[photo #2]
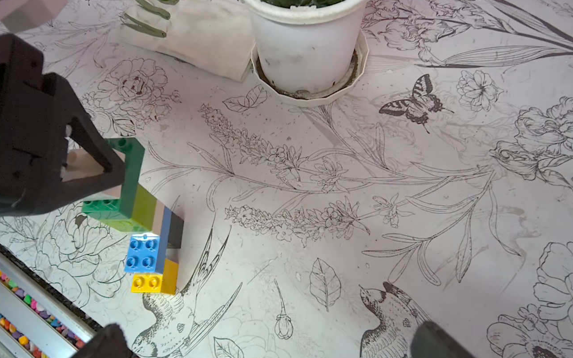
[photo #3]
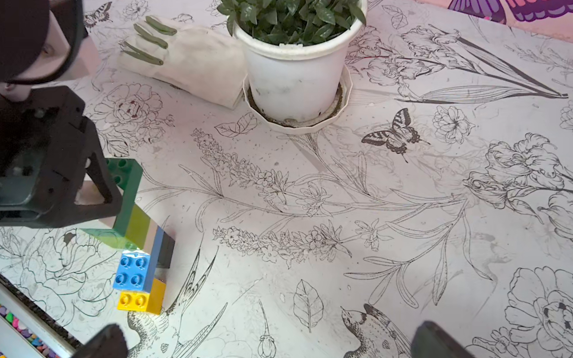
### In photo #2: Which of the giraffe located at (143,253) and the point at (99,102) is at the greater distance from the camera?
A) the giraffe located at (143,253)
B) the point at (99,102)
B

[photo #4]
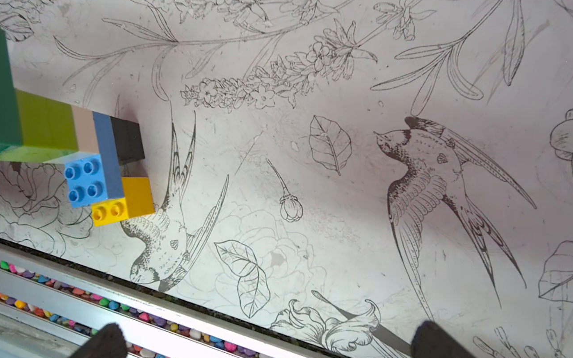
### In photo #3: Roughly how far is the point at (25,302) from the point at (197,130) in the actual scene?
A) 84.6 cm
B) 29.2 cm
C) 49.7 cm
B

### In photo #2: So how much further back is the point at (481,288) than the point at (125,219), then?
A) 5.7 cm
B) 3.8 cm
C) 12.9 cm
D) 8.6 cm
D

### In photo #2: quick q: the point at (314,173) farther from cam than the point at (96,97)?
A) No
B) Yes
A

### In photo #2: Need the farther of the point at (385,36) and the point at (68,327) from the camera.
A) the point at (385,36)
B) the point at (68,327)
A

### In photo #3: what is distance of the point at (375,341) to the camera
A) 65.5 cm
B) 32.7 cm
B

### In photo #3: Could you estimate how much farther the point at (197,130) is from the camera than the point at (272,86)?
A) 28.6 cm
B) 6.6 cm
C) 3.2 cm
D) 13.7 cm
B

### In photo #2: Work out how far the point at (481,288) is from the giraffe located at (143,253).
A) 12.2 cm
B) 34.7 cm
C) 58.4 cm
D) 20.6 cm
B

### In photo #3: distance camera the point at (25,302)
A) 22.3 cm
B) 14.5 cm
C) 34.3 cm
C

